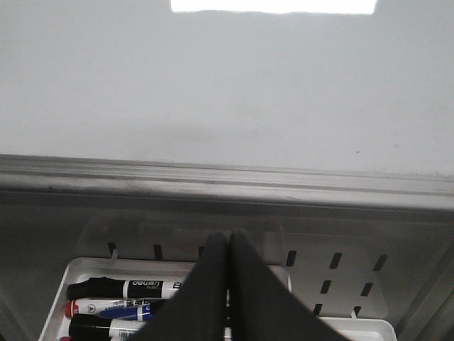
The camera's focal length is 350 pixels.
**Question:** For the fingers to point straight at the marker at (108, 288), how much horizontal and vertical travel is needed?
**Answer:** 0.104 metres left, then 0.136 metres down

**Question:** How far in front of the end effector tip, along its axis, is the marker at (108, 288)?
**Answer:** 0.148 metres

